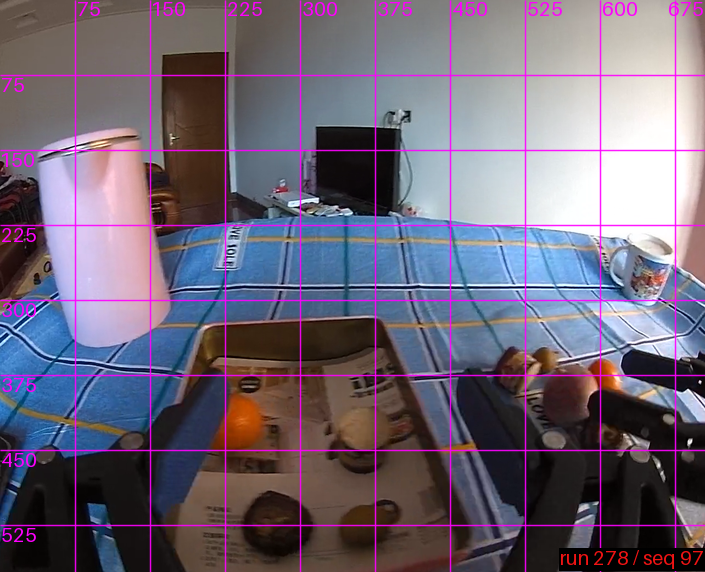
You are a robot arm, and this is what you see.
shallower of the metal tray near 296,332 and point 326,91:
the metal tray near 296,332
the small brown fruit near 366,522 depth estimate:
142 millimeters
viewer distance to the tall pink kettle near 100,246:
251 millimeters
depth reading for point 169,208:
2822 millimeters
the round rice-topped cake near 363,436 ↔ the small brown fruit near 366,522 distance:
54 millimeters
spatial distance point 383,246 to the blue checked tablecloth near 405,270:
47 millimeters
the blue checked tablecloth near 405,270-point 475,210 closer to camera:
the blue checked tablecloth near 405,270
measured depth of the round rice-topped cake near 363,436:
184 millimeters
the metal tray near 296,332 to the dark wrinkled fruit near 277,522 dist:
159 millimeters
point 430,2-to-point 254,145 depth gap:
2175 millimeters
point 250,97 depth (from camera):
3263 millimeters
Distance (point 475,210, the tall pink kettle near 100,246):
1518 millimeters
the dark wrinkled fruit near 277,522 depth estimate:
134 millimeters
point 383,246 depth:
452 millimeters
